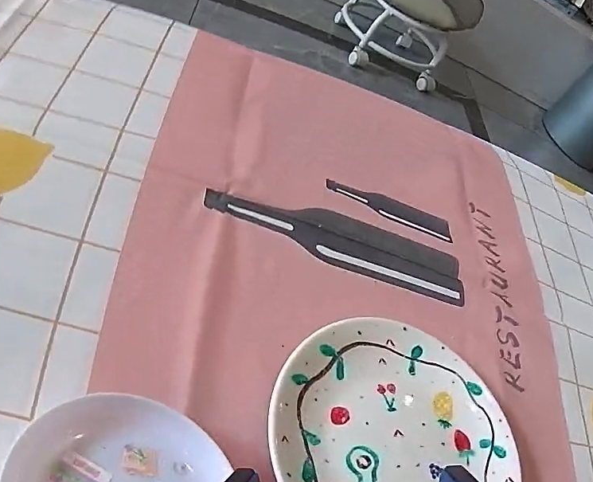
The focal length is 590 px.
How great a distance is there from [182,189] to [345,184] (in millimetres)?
121

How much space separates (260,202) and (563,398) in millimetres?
244

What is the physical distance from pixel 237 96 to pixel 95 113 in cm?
11.0

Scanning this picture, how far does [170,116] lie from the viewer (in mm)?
376

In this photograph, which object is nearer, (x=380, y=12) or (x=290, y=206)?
(x=290, y=206)

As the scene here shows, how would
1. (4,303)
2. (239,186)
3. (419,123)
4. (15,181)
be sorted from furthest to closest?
(419,123)
(239,186)
(15,181)
(4,303)

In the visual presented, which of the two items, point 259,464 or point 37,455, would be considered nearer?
point 37,455

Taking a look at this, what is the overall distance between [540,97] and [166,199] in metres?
1.734

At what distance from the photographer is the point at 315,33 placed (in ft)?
4.696

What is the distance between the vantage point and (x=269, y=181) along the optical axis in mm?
376

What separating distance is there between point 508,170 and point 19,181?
419 millimetres

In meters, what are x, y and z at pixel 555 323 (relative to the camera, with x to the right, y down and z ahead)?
(0.195, 0.058, 0.417)

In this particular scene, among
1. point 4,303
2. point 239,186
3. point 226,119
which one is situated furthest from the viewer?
point 226,119

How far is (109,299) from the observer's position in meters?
0.277

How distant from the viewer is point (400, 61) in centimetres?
138.7

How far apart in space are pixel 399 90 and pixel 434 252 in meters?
1.103

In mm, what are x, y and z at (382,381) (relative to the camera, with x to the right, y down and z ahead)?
(45, 74, 307)

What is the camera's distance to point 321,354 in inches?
11.61

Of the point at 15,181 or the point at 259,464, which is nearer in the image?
the point at 259,464

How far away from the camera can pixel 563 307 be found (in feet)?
1.427

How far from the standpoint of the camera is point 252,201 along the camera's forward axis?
0.358m

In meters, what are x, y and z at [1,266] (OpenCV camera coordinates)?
(-0.142, 0.007, 0.262)

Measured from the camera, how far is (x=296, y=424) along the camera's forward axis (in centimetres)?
26.6
